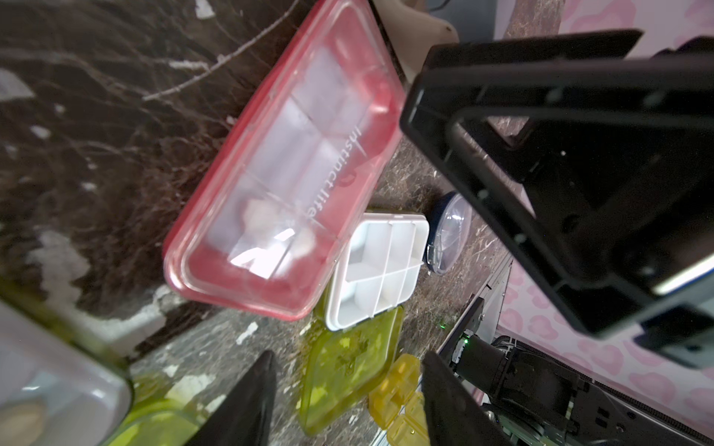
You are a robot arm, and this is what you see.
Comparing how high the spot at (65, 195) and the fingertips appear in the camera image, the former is higher.
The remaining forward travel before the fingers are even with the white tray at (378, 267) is 6.3 cm.
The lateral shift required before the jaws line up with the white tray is 1.8 cm right.
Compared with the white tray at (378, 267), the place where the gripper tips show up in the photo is lower.
